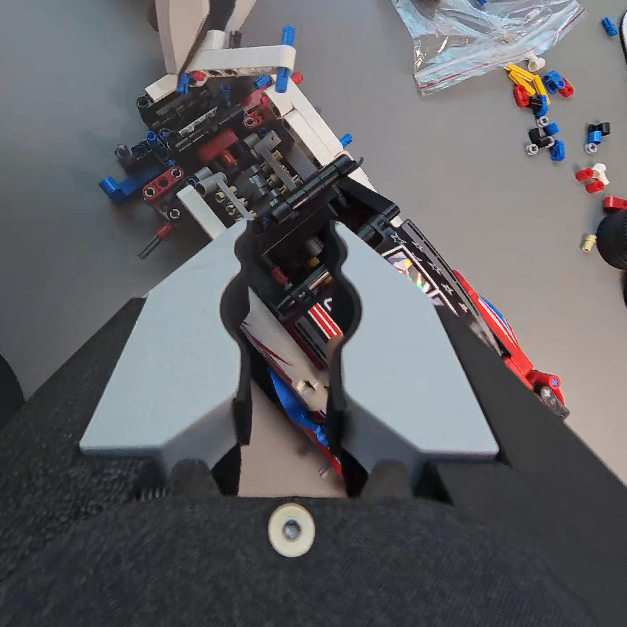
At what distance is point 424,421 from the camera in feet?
0.23

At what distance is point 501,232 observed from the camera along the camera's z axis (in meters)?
0.27

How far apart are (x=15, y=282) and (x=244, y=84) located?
0.16 metres

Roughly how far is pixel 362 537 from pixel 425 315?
5.2 cm

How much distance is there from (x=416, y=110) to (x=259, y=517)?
0.870 ft

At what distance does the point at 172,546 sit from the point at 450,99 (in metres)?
0.29

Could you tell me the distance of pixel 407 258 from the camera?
17.1 cm

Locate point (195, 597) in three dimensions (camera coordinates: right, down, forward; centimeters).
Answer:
(-1.4, 3.2, 4.8)

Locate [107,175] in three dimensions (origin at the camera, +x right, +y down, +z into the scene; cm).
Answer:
(-11.4, -7.7, 20.0)

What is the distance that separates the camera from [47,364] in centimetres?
19.7

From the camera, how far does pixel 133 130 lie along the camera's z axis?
0.20 m

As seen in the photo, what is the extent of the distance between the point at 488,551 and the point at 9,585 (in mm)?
58

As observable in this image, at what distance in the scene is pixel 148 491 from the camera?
67 mm

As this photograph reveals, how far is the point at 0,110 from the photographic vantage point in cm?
18.4

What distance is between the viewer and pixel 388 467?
2.55 inches

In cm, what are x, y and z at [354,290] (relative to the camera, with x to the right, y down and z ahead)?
(1.1, -0.7, 10.2)

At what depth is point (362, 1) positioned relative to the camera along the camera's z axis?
0.774 ft

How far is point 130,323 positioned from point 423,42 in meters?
0.27
